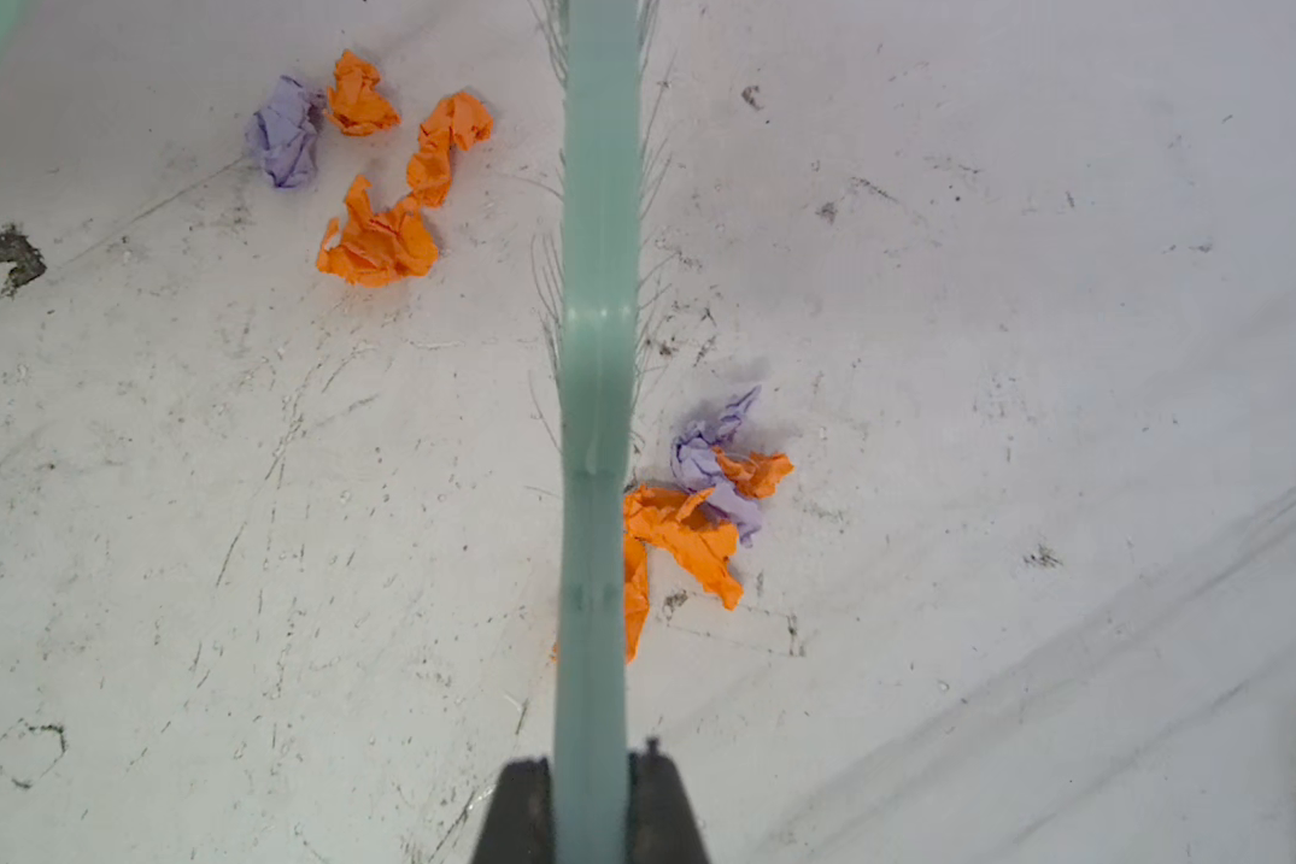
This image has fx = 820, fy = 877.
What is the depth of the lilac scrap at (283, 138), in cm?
30.8
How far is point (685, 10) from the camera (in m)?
0.35
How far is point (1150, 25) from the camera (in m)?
0.36
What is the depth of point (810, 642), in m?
0.29
